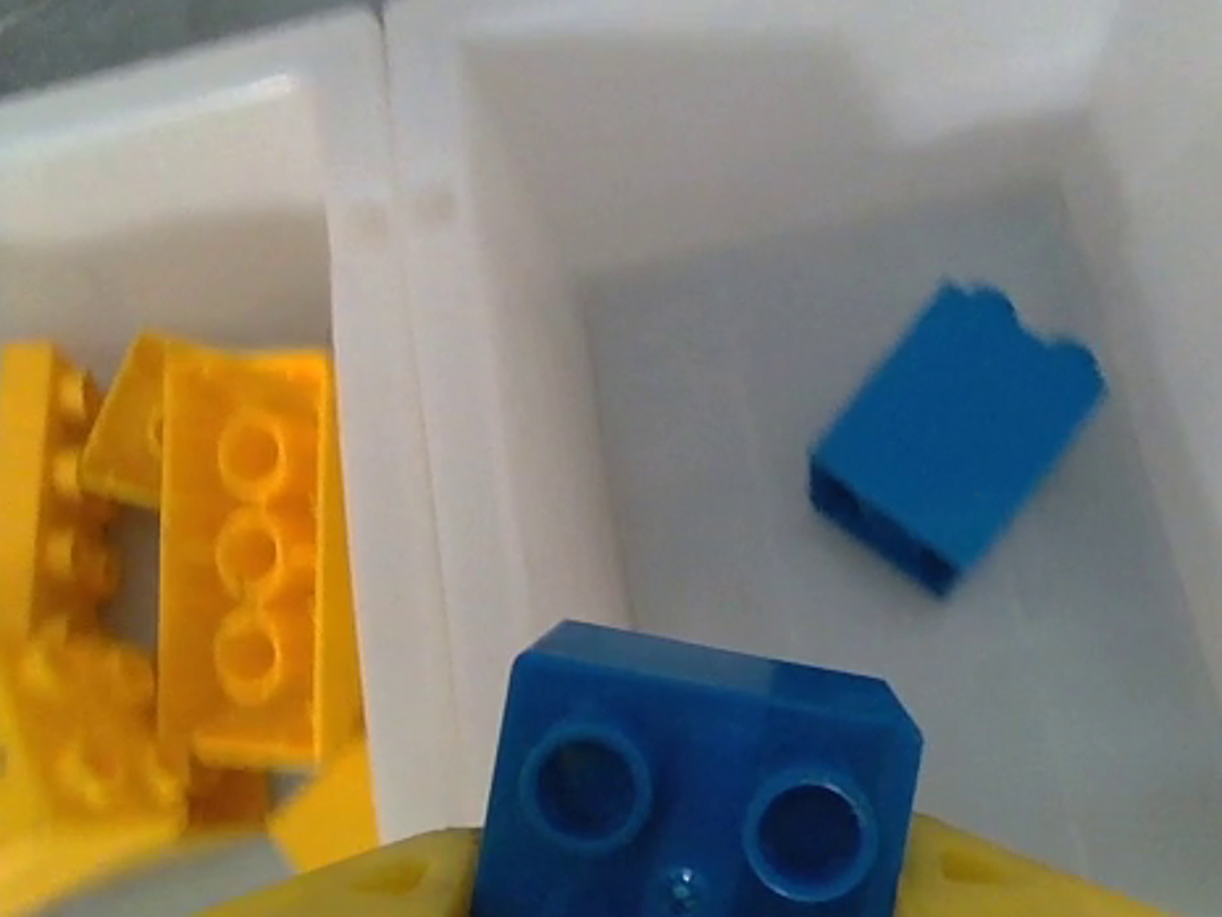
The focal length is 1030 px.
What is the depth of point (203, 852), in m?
0.19
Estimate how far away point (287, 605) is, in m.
0.16
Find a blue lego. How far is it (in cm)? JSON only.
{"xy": [697, 823], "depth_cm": 7.6}
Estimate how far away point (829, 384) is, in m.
0.20
